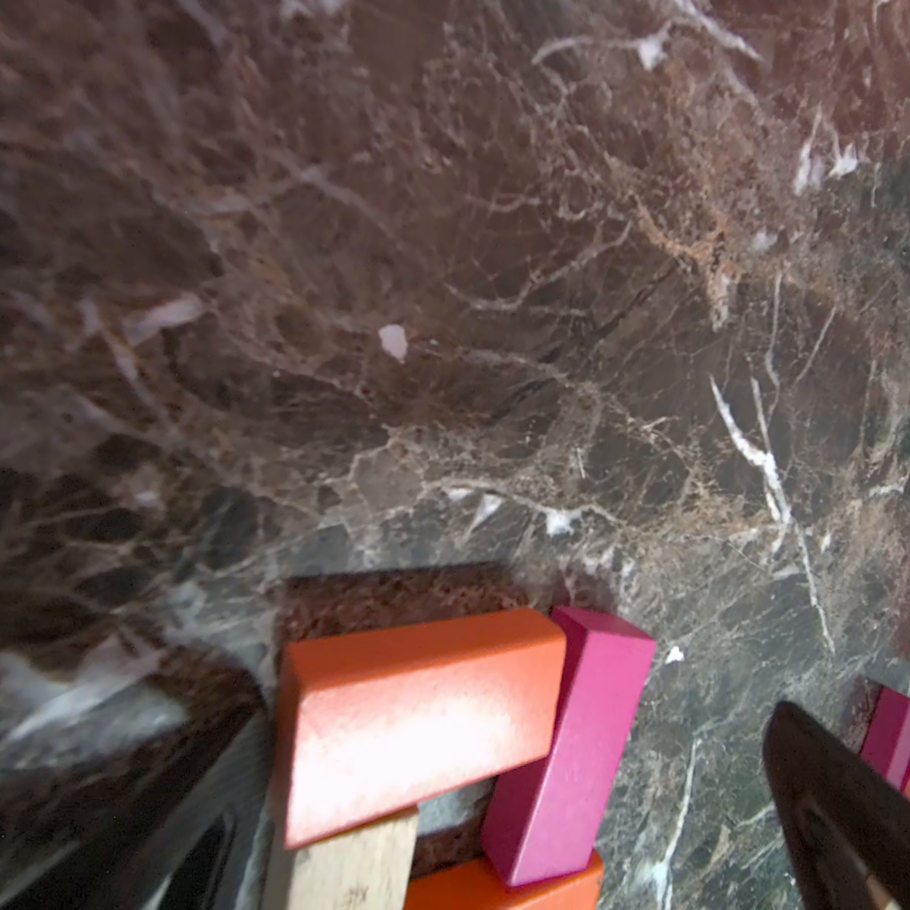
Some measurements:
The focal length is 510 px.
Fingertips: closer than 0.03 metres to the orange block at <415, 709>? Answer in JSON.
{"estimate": true}

